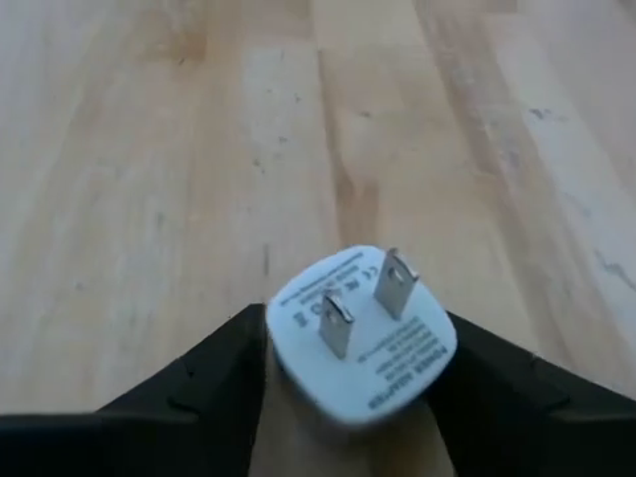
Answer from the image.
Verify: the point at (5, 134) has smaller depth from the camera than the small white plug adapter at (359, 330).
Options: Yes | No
No
